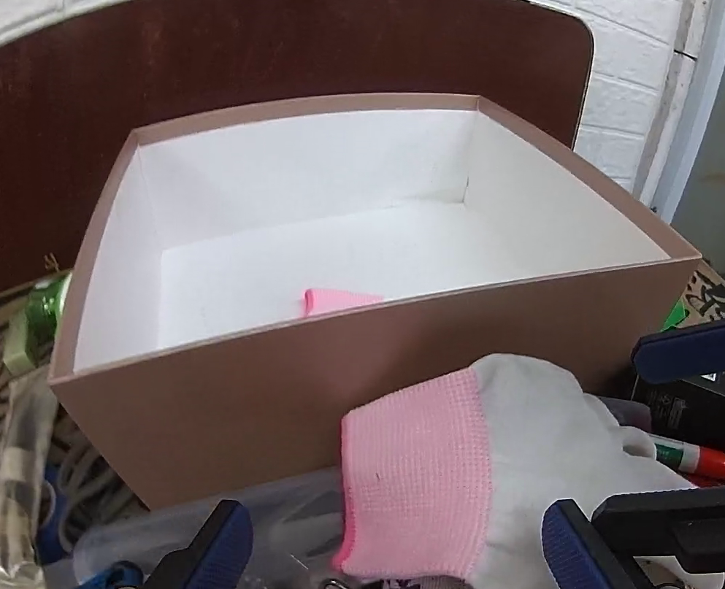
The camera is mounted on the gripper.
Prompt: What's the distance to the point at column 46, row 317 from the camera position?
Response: 0.280 m

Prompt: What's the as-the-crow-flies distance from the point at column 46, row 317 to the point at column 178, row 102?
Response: 0.189 m

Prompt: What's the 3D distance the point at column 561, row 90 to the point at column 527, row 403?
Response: 0.383 m

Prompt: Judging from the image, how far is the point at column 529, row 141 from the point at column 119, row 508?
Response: 0.361 m

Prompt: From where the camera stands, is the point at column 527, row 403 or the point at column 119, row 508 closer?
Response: the point at column 527, row 403

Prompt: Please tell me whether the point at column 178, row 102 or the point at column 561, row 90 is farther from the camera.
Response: the point at column 561, row 90

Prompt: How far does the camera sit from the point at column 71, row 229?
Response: 0.332 m

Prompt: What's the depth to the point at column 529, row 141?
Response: 0.319 m

